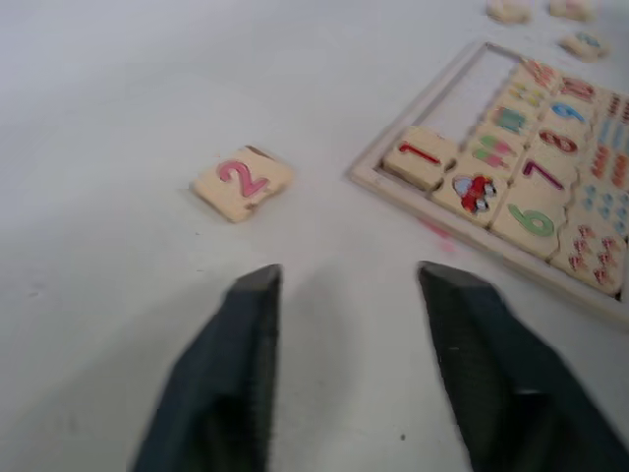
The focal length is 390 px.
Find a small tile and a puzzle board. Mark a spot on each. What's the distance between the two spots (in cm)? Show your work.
Small tile: at (420, 156), depth ≈ 19.0 cm
Puzzle board: at (509, 156), depth ≈ 20.1 cm
Difference in the image plane ≈ 5.0 cm
Depth difference = 20.1 − 19.0 = 1.1 cm
Distance = √(difference in the image plane² + depth difference²) = √(5.0² + 1.1²) = 5.1 cm
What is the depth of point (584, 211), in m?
0.183
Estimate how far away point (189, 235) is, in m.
0.147
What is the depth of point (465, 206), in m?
0.173
